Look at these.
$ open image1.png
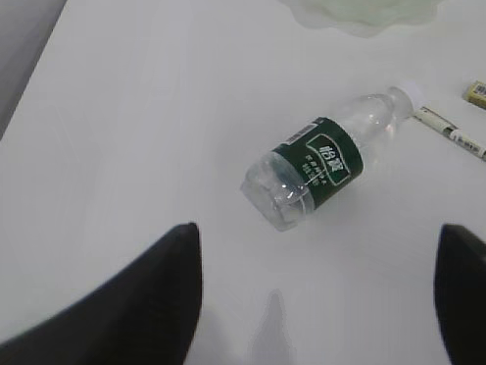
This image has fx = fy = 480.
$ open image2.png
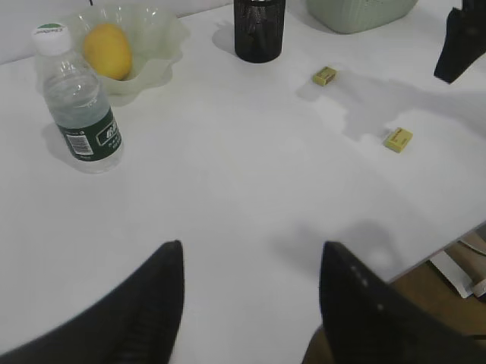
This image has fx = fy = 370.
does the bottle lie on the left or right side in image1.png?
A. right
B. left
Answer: A.
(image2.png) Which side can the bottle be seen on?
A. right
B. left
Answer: B.
